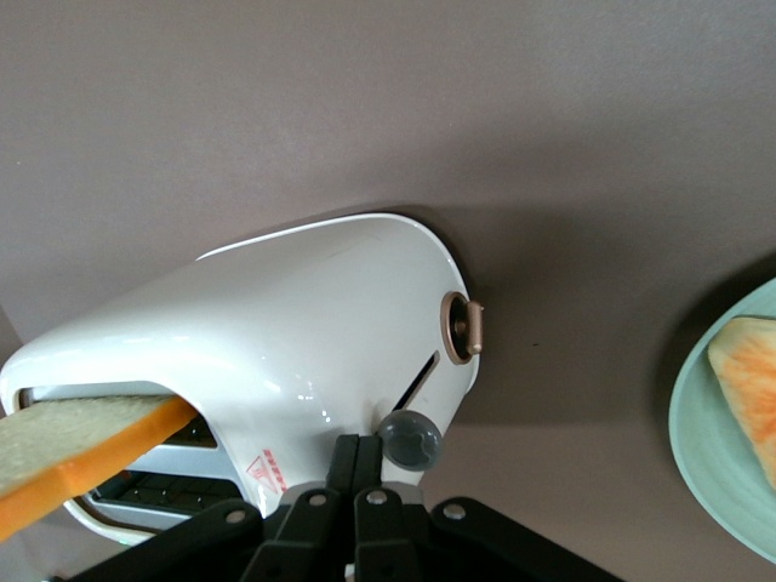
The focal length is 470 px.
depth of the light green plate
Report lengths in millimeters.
253 mm
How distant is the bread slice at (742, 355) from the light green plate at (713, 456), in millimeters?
80 mm
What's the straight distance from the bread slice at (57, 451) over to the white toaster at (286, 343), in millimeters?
98 mm
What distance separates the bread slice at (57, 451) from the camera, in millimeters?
174 mm
